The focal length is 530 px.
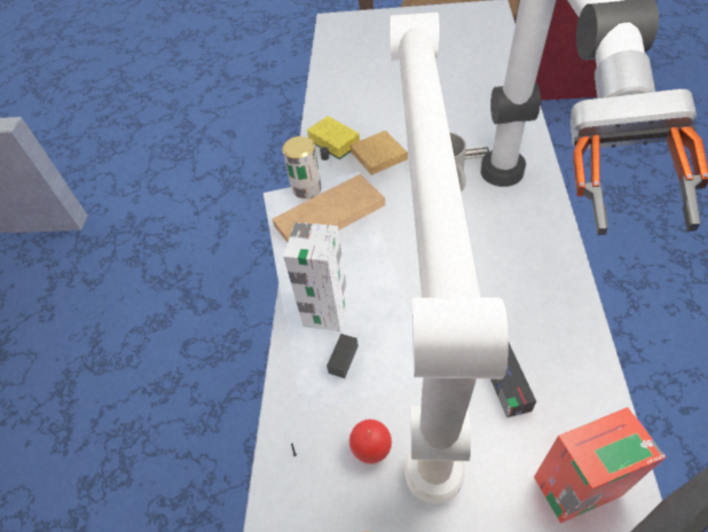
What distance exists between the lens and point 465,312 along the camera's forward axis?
0.407m

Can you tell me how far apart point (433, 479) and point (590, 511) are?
0.722ft

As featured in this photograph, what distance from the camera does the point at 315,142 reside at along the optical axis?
1258 mm

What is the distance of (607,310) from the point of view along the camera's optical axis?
5.593 ft

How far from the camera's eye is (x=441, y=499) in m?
0.733

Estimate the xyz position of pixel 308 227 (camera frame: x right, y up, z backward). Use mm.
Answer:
(-71, 60, -829)

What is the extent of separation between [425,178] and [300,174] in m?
0.597

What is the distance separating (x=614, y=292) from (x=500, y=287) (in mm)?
959

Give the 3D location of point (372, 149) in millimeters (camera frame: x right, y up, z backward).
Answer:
(42, 263, -1206)

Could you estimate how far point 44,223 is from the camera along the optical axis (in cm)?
208.2

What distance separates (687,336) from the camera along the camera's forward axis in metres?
1.628

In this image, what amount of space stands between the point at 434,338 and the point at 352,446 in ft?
1.408

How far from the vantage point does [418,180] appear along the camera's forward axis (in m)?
0.545

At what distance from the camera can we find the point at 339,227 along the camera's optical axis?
108.6 centimetres

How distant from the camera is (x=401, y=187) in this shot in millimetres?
1156

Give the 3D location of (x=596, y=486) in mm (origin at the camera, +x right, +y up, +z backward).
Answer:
(271, -247, -605)
